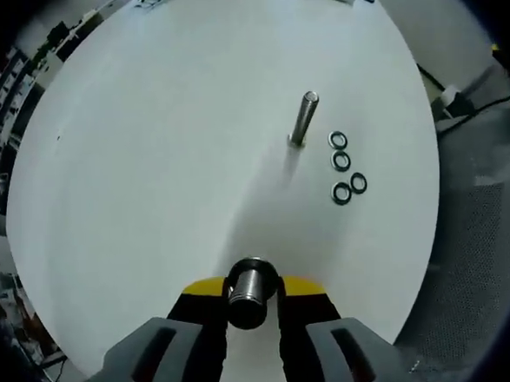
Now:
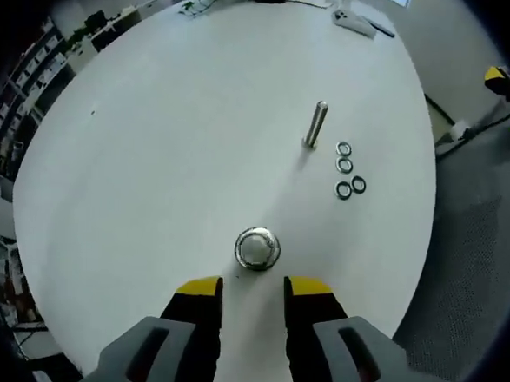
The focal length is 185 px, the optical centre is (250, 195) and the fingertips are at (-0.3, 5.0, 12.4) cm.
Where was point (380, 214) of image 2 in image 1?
[383, 214]
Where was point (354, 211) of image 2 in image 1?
[355, 215]
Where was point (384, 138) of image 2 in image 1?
[381, 122]
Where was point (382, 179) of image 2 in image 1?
[383, 174]
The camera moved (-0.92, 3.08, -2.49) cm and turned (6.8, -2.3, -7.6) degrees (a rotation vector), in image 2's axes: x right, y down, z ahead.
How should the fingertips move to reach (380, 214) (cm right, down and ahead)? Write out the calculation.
Same point in image 1: (383, 214)
Lens distortion: too large to triangulate
Estimated depth ≈ 15.9 cm
Right of the camera ≈ 13.8 cm
Down from the camera ≈ 2.0 cm
From the fingertips = (right, down, depth) − fingertips = (13.8, 2.0, 15.9) − (-0.3, 5.0, 12.4) = (14.1, -3.0, 3.5) cm
Would the fingertips close on that exact spot? no
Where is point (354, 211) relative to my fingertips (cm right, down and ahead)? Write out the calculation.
Same point in image 1: (355, 215)
Lens distortion: noticeable, but triangulation still works here
Without the rotation = (355, 215) rotated by (-6.8, 2.3, 7.6) degrees = (363, 253)
Shift in y = 253 − 211 = 42 px
Pixels from centre = 253 − 195 = 58 px
Depth = (focal length × move down − pixels from centre × move ahead) ÷ shift = (185 × 3.08 − 58 × (-2.49)) ÷ 42 = (569.8 − (-144.42)) ÷ 42 = 714.22 ÷ 42 = 17.0 cm
Right of the camera ≈ 10.8 cm
Down from the camera ≈ 1.6 cm
From the fingertips = (right, down, depth) − fingertips = (10.8, 1.6, 17.0) − (-0.3, 5.0, 12.4) = (11.1, -3.4, 4.6) cm
Would the fingertips close on that exact spot? no
